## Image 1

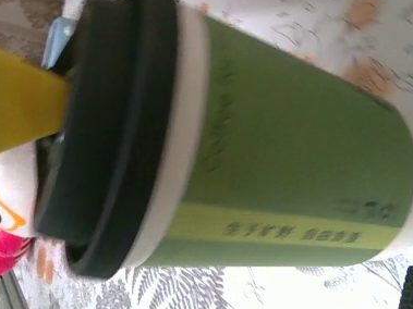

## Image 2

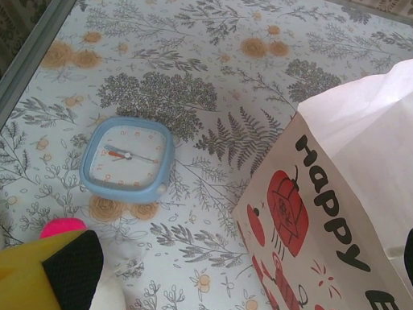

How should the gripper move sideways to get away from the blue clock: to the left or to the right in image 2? right
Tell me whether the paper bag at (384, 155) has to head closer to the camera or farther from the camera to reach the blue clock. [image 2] farther
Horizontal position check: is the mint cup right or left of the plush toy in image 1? right
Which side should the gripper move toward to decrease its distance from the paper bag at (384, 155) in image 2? right
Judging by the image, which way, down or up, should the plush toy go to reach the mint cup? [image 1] up
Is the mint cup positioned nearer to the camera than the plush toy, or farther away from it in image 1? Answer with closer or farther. closer
